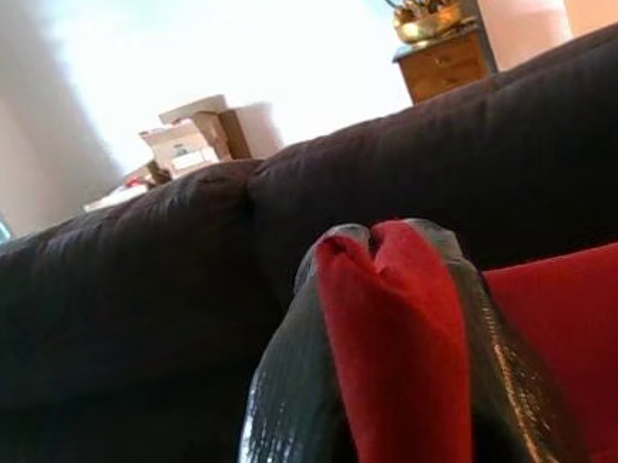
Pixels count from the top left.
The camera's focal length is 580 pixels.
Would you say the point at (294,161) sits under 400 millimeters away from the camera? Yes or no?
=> No.
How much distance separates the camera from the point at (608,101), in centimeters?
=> 45.6 centimeters or so.
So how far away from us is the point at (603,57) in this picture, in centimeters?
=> It's about 47.1 centimeters away.
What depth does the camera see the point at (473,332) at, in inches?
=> Close to 2.5 inches.
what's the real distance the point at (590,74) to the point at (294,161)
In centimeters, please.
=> Around 29.2 centimeters, point to point.
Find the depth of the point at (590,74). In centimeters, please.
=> The point at (590,74) sits about 47.0 centimeters away.
